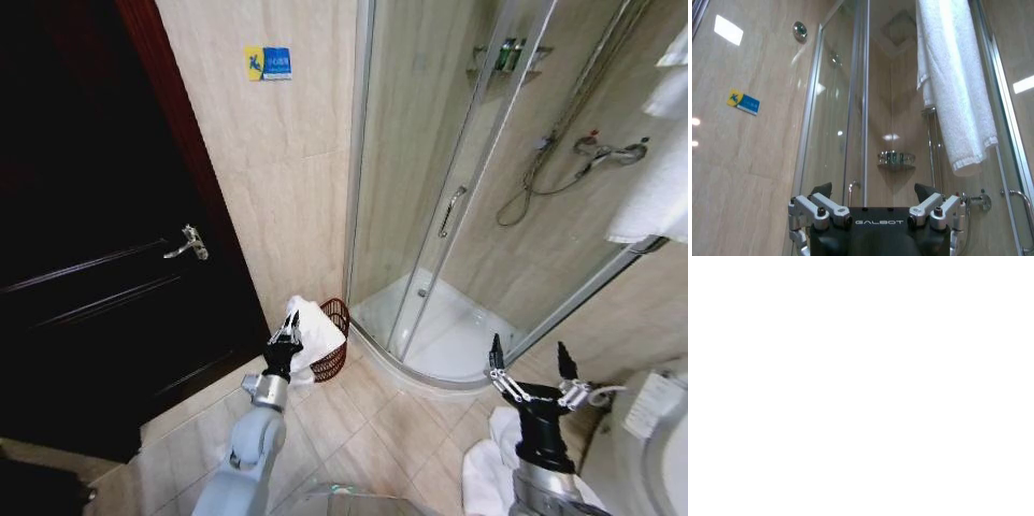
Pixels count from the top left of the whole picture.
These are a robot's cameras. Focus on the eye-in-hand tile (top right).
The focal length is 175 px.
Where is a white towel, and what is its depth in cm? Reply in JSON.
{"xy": [953, 80], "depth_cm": 52.0}
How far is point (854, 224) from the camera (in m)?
0.122
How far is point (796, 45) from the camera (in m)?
1.048
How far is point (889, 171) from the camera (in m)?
1.444
